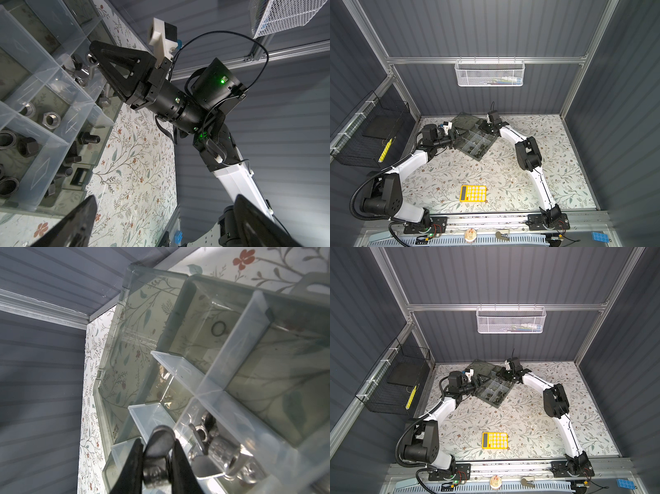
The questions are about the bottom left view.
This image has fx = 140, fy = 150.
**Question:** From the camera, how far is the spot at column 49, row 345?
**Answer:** roughly 46.8 centimeters

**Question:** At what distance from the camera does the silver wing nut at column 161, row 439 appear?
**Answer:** roughly 8.2 centimeters

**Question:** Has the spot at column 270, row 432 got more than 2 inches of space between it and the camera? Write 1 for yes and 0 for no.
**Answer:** 1

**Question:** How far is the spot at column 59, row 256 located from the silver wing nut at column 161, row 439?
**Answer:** roughly 35.1 centimeters

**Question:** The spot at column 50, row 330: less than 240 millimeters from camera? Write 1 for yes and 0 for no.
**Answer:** 0

